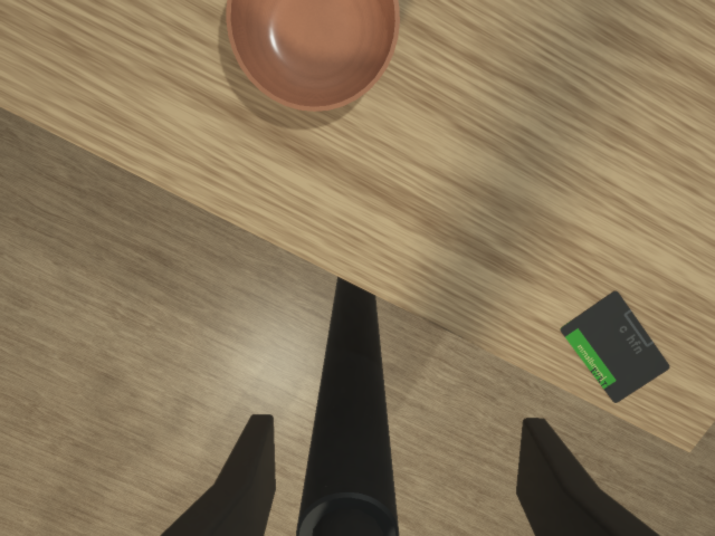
depth reading for the card at (615, 347) = 0.42m.
proximity winner pixel (175, 443) vs the bowl at (313, 47) = The bowl at (313, 47).
pixel (498, 508) depth estimate = 1.48m.
camera depth of pixel (580, 443) = 1.43m.
depth reading for pixel (24, 508) = 1.49m.
distance camera to pixel (182, 475) = 1.46m.
pixel (117, 51) distance from viewpoint = 0.36m.
pixel (174, 123) depth (from camera) = 0.37m.
